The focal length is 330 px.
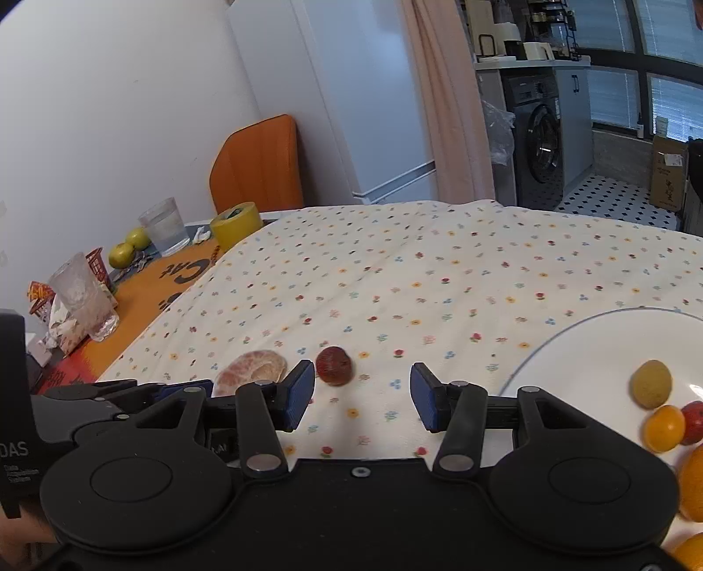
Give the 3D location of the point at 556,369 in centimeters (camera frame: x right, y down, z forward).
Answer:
(10.3, 4.2, 14.8)

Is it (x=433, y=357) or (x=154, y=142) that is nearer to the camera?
(x=433, y=357)

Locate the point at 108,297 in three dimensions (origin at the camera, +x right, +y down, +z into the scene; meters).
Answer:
(-0.426, 0.012, 0.429)

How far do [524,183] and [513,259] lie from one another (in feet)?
4.615

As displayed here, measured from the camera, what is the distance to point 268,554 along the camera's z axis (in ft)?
0.113

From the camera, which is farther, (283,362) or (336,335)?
(336,335)

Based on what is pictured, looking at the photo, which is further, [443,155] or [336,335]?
[443,155]

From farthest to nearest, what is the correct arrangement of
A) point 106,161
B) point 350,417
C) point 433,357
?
point 106,161, point 433,357, point 350,417

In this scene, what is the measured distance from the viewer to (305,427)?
0.200m

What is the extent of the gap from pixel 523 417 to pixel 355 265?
0.281 meters

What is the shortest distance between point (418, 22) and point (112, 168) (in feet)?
3.871

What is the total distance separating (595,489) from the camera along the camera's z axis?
4.0 centimetres

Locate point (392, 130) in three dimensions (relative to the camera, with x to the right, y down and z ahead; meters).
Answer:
(0.094, -0.497, 0.929)

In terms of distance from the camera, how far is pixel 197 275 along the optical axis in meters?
0.451

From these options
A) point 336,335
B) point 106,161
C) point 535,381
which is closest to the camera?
point 535,381

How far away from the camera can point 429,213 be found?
393 millimetres

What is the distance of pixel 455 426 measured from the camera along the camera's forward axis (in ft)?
0.230

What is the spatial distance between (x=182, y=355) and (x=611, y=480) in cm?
33.8

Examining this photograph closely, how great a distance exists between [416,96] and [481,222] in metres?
0.803

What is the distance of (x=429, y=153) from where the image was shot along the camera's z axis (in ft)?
3.450

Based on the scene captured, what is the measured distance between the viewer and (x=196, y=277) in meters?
0.448

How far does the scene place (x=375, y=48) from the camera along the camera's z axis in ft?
2.570

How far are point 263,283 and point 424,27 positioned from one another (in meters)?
0.993
